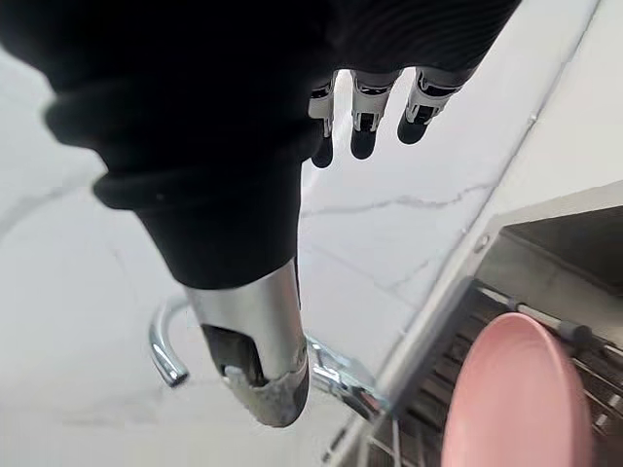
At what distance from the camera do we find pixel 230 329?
76 mm

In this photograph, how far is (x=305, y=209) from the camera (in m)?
0.58

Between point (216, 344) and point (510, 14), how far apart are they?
4.61 inches

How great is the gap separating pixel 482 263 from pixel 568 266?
7.7cm

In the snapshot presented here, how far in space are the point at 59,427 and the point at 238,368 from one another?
591 millimetres

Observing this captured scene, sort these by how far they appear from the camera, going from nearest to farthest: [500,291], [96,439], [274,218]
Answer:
1. [274,218]
2. [500,291]
3. [96,439]

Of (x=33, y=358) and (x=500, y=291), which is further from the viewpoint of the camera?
(x=33, y=358)

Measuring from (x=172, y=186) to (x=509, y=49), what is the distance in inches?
28.67

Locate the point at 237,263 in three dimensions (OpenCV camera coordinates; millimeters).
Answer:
(-16, 4, 68)

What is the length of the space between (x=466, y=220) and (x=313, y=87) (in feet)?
1.76

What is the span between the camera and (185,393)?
20.00 inches

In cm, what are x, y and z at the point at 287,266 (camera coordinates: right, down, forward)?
(-0.4, 0.5, 7.6)

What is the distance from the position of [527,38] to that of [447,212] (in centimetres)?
36.4

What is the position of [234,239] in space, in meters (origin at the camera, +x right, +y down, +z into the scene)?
(-0.016, -0.001, 0.065)

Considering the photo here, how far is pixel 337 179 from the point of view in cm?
57.3

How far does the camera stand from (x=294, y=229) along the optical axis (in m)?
0.08

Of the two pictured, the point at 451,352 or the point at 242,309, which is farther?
the point at 451,352

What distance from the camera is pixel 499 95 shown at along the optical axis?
53.6 cm

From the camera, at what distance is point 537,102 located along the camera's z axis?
1.704 ft

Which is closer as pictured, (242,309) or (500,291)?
(242,309)

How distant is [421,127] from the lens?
0.553ft

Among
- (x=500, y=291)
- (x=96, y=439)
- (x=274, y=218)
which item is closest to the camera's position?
(x=274, y=218)

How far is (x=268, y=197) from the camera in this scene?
6.3 cm
